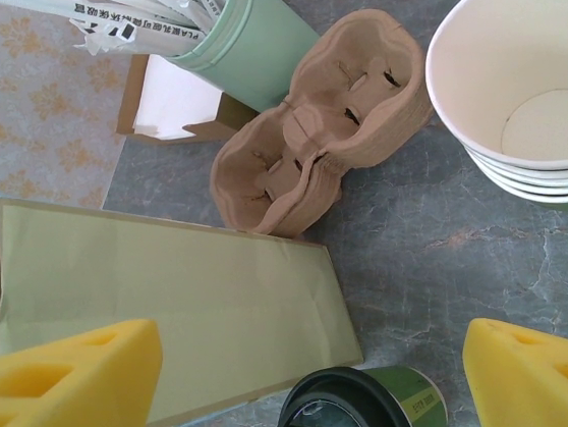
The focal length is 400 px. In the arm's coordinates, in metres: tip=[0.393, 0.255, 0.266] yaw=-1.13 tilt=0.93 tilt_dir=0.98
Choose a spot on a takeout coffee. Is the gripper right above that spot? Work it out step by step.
Takeout coffee: at (373, 406)
Where the gripper would land: (505, 320)
Error right in the image ≈ -0.051 m
Error up in the image ≈ -0.043 m
Image right, in the arm's axes = (cos(yaw), sin(yaw)) = (cos(-1.13), sin(-1.13)) = (0.427, -0.904)
Image up, in the arm's axes = (-sin(yaw), cos(yaw)) = (0.904, 0.427)
Move = error right * image right + error up * image up = -0.051 * (0.427, -0.904) + (-0.043) * (0.904, 0.427) = (-0.061, 0.028) m
Goal = tip + move = (0.393, 0.255) + (-0.061, 0.028) = (0.332, 0.283) m
Length of the move = sqrt((-0.061)^2 + 0.028^2) = 0.067 m
Lined up (within 0.02 m)? 0.067 >= 0.02, so no
